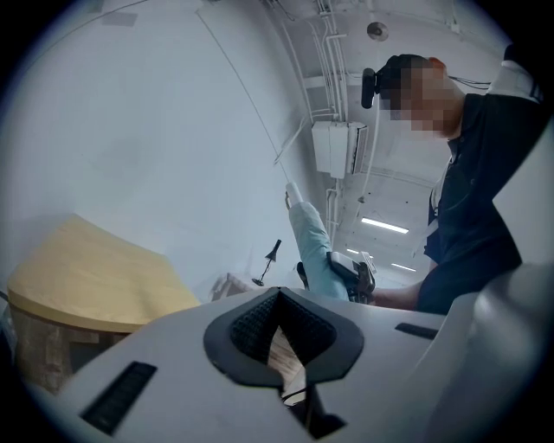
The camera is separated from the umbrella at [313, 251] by 9 inches.
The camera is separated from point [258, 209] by 56 inches.
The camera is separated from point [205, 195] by 34 inches.
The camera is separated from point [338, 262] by 8 inches.
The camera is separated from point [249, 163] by 44 inches.
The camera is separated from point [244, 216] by 49 inches.
